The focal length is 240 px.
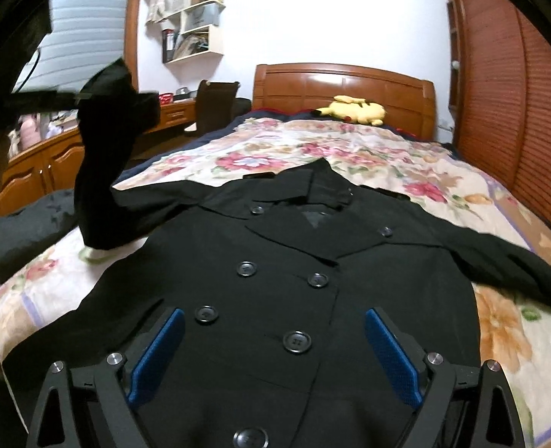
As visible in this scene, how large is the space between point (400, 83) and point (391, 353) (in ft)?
6.427

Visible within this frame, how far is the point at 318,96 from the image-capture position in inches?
62.89

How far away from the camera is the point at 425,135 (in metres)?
1.452

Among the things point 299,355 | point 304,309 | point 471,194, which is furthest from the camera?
point 471,194

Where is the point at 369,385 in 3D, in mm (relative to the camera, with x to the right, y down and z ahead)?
(73, 122, 139)

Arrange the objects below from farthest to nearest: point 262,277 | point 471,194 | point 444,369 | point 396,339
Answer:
point 471,194 → point 262,277 → point 396,339 → point 444,369

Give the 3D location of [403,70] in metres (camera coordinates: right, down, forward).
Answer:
(0.996, -1.239, 1.365)

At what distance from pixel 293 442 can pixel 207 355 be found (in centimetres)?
9.9

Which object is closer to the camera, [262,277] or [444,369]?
[444,369]

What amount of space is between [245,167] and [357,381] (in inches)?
24.59

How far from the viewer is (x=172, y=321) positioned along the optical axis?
0.095 metres

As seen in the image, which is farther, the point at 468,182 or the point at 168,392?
the point at 468,182

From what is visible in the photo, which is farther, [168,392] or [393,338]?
[168,392]

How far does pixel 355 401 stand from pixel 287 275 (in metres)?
0.153

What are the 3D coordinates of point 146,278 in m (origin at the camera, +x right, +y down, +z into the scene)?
(-0.149, 0.060, 0.238)

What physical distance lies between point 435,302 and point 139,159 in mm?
1579

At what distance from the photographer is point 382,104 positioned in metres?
1.470

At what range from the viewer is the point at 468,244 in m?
0.283

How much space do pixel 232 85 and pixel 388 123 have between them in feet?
3.712

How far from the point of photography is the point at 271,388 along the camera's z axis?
143 millimetres

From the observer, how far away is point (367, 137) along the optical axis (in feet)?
3.986

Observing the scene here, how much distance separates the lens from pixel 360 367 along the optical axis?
6.08 inches

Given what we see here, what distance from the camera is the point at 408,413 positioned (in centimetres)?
11.0
